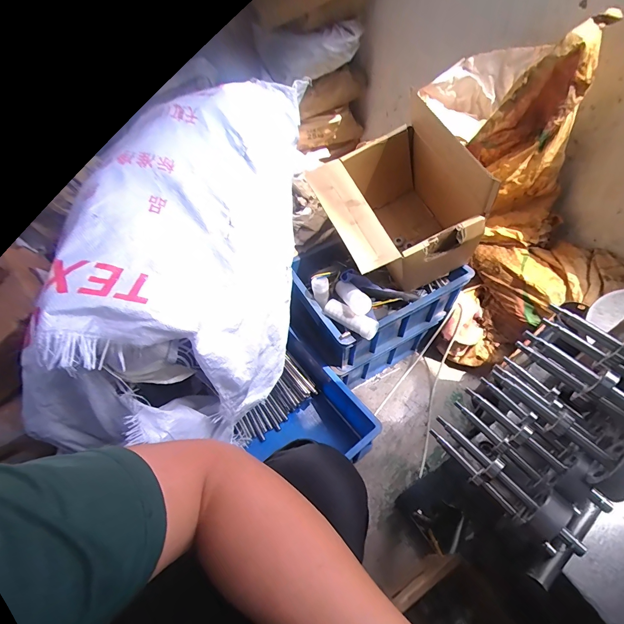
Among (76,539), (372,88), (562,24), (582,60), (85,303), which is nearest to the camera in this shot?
(76,539)

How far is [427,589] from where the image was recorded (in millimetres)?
535

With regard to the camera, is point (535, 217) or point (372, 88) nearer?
point (535, 217)

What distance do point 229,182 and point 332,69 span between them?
792 millimetres

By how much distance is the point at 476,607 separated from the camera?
64.5 centimetres

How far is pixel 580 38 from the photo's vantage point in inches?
24.48

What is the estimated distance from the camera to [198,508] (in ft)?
0.916

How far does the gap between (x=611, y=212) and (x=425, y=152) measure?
1.653 ft

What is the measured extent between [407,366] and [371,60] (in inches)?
46.45

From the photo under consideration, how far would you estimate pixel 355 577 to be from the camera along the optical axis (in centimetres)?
26.1

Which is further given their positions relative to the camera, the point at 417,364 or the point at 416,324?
the point at 417,364

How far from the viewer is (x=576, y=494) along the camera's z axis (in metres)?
0.314

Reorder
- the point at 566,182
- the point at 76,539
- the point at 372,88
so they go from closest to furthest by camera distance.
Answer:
1. the point at 76,539
2. the point at 566,182
3. the point at 372,88

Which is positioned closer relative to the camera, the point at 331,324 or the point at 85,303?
the point at 85,303

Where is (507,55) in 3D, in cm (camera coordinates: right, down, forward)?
(47.6, -62.3, 80.6)

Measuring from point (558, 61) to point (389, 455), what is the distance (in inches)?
36.74

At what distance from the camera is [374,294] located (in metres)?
0.773

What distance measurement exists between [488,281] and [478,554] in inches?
25.74

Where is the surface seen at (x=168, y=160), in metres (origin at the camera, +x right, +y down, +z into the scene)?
(-0.271, -0.285, 0.634)

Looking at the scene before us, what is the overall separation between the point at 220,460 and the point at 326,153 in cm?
143.8

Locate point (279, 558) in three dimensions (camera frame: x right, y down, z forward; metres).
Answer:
(-0.025, 0.198, 0.266)

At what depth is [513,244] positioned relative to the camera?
2.996 ft

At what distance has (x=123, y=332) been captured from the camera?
18.36 inches
